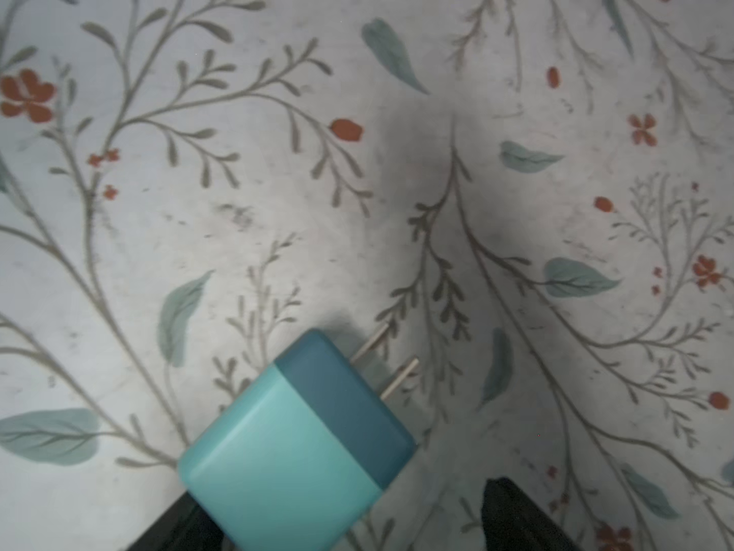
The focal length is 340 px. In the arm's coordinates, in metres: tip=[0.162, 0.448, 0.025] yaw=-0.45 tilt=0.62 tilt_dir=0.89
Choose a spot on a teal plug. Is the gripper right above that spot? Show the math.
Teal plug: pixel (297, 456)
Going straight down, the gripper lands at: (364, 497)
Gap right in the picture: about -0.019 m
Gap up in the picture: about 0.015 m
Picture right, in the arm's axes = (cos(yaw), sin(yaw)) = (cos(-0.45), sin(-0.45)) = (0.900, -0.435)
Picture up, in the arm's axes = (-sin(yaw), cos(yaw)) = (0.435, 0.900)
Move = gap right * picture right + gap up * picture up = -0.019 * (0.900, -0.435) + 0.015 * (0.435, 0.900) = (-0.011, 0.022) m
Target = tip + move = (0.162, 0.448) + (-0.011, 0.022) = (0.151, 0.470) m
Length of the move = sqrt((-0.011)^2 + 0.022^2) = 0.025 m
Lined up (within 0.02 m)? 0.025 >= 0.02, so no
